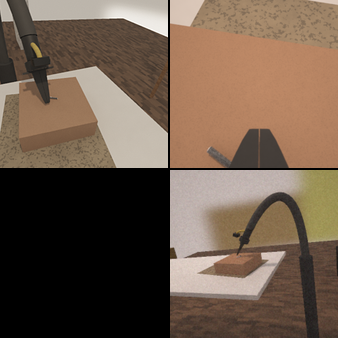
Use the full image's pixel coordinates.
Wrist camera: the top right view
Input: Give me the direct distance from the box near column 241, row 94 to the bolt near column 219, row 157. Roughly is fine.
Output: About 6 cm
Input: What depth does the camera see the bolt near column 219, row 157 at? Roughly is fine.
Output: About 13 cm
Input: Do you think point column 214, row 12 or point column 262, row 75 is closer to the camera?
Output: Point column 262, row 75
